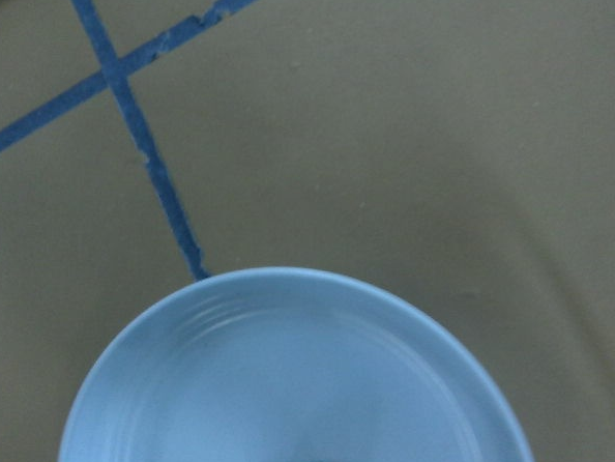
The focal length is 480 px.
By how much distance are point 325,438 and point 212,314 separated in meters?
0.07

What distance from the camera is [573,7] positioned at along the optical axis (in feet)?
0.64

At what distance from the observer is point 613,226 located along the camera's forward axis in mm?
193

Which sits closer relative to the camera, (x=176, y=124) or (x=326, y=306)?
(x=326, y=306)

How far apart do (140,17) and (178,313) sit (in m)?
0.14

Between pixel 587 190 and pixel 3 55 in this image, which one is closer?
pixel 587 190

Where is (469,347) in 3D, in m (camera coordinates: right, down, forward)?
(0.068, 0.049, 0.201)

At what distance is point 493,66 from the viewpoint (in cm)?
20.1

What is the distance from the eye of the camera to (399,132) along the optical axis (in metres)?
0.21

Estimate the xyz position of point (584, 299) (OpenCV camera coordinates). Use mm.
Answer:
(111, 28, 194)

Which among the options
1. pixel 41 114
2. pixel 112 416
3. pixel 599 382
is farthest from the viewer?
pixel 41 114

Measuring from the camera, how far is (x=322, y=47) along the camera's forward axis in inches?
8.40

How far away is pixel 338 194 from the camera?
213 mm

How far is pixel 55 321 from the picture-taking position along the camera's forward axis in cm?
23.8

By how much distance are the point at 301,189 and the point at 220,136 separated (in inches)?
1.82

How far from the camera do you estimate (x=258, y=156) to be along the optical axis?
219 mm

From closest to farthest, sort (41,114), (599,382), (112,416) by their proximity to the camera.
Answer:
1. (599,382)
2. (112,416)
3. (41,114)

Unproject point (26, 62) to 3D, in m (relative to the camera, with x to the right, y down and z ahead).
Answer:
(-0.142, -0.085, 0.239)

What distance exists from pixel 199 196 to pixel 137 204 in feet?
0.10

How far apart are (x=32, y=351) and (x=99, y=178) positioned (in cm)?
9.4

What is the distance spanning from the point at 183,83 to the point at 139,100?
0.02 m

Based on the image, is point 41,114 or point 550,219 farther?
point 41,114

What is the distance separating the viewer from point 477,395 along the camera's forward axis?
0.600 ft
